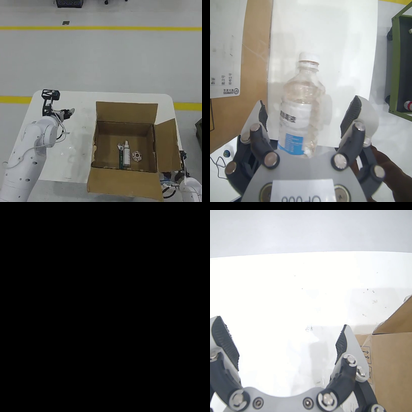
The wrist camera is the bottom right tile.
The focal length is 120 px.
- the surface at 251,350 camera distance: 12 inches
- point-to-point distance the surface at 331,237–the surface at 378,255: 8 inches
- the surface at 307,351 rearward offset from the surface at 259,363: 2 inches
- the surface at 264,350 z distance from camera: 13 inches
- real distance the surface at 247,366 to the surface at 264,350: 3 inches
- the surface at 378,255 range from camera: 21 inches
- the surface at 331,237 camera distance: 22 inches
